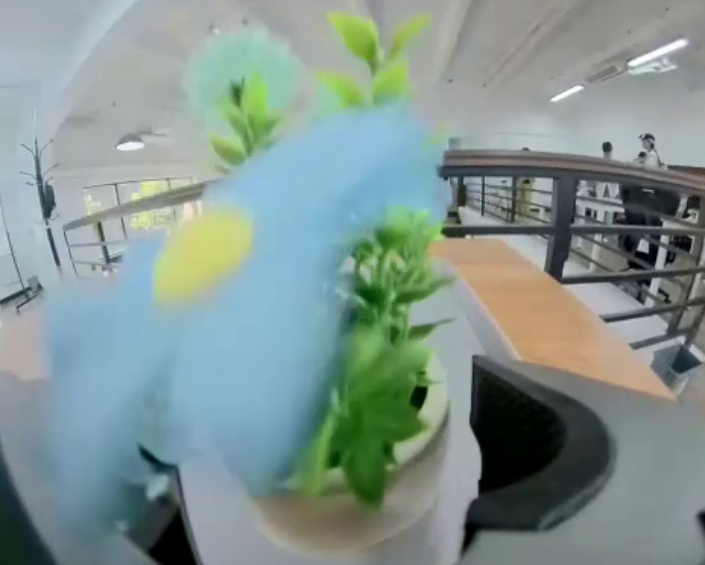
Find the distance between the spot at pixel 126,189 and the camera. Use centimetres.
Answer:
Roughly 415.0 centimetres.
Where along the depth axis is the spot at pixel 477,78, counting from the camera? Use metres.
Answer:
Roughly 3.912 metres.
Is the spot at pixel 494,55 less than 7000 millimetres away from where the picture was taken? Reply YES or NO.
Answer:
YES.
